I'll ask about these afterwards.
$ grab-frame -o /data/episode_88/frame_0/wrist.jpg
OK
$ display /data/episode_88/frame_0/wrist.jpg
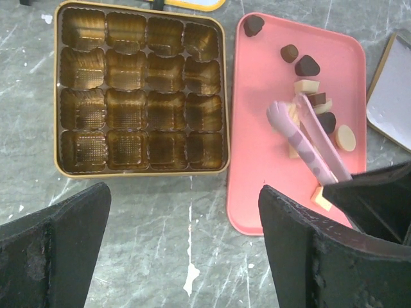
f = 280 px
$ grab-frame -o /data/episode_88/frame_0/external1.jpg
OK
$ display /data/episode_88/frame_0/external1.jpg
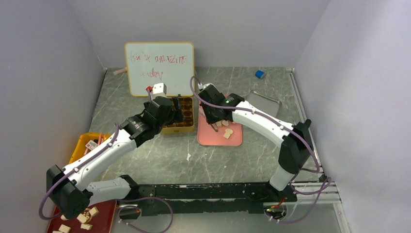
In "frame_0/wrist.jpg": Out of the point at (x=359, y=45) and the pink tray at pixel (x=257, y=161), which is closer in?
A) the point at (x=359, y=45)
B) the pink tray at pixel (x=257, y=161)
B)

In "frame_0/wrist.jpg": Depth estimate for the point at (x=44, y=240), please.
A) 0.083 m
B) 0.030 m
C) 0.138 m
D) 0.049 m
A)

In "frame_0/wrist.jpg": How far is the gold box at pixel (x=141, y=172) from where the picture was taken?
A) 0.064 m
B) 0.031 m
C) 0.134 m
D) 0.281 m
D)

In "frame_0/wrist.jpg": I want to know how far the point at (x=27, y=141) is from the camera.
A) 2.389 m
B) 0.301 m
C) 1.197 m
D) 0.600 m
B)

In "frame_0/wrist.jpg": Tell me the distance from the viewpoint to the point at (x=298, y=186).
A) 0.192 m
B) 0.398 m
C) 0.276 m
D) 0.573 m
B)

